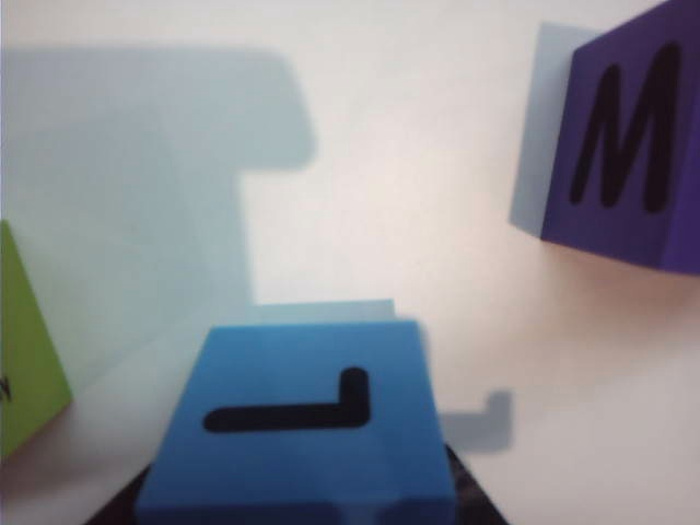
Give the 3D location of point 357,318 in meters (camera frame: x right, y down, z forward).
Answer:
(-0.001, 0.015, 0.139)

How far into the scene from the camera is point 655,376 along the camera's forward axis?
5.78 inches

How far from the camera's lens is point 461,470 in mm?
87

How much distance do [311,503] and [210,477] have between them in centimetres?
1.7

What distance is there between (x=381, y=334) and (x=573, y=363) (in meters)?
0.064

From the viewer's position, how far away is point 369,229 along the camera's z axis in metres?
0.134

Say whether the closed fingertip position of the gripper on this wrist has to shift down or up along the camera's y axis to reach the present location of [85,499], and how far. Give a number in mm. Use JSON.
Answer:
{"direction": "down", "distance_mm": 30}

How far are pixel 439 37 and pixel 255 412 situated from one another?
100mm

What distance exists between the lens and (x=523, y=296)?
0.140m

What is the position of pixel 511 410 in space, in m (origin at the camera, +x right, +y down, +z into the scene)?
(0.044, 0.043, 0.146)

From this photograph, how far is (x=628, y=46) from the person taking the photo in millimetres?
105

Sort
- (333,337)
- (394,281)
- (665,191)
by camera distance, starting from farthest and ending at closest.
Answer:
(394,281)
(333,337)
(665,191)

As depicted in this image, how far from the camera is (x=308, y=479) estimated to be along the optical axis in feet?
0.261

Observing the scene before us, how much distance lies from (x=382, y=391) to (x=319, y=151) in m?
0.065

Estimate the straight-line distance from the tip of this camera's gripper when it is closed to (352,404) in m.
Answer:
0.014

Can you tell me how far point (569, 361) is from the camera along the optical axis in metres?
0.144

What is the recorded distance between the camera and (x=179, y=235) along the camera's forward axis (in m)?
0.132

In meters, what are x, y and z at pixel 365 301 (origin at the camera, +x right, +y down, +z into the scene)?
(0.002, 0.010, 0.138)

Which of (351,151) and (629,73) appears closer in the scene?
(629,73)

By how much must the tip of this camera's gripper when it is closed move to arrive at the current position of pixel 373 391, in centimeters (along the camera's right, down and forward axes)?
(1.2, -1.3, 0.4)

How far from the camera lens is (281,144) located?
0.424 feet

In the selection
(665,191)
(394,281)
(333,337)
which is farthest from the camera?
(394,281)

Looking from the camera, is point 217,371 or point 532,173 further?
point 532,173

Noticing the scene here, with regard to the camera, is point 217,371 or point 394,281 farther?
point 394,281

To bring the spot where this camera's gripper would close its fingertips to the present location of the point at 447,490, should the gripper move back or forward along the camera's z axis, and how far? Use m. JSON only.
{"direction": "back", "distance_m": 0.017}

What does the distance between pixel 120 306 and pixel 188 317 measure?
1.8 cm
